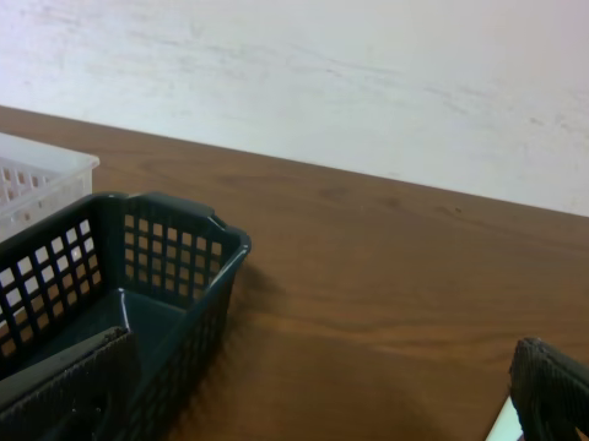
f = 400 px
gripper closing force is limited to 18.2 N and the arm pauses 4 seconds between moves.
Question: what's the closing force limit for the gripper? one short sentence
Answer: the gripper's closing force is limited to 18.2 N.

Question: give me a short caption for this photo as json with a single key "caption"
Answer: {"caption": "plastic baskets on a brown wooden table by a white wall"}

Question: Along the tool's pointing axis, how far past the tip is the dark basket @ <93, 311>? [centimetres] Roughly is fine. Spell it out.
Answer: Seventeen centimetres.

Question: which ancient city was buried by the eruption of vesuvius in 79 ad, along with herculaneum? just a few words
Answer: pompeii

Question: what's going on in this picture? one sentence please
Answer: a dark green plastic basket and a white one sit on the left of a brown wooden surface in front of a white wall, with black gripper fingers poking in at the bottom corners.

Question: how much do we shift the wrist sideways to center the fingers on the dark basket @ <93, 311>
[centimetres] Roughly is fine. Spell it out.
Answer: Eighteen centimetres to the left.

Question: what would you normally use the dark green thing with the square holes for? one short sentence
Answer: it's normally used for holding and organizing small items.

